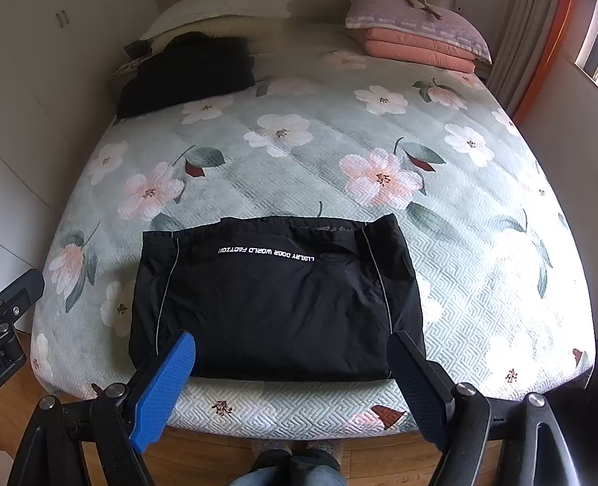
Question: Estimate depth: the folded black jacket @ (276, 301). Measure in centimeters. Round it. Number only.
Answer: 40

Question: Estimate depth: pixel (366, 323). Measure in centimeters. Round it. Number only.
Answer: 38

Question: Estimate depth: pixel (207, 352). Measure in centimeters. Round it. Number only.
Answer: 37

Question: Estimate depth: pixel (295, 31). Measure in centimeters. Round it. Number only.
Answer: 113

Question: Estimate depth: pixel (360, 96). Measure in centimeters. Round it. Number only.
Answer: 77

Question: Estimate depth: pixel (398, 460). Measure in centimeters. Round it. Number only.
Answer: 73

